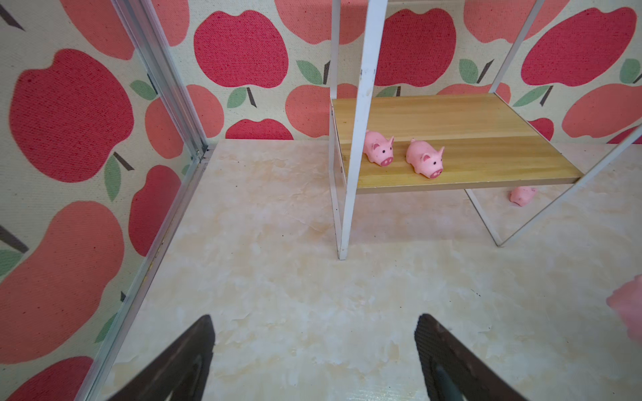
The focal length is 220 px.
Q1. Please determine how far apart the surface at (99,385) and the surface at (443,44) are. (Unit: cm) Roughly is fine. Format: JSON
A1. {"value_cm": 76}

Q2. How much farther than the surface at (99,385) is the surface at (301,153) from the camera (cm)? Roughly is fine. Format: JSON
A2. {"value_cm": 26}

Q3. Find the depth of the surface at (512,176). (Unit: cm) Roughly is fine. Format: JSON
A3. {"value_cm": 27}

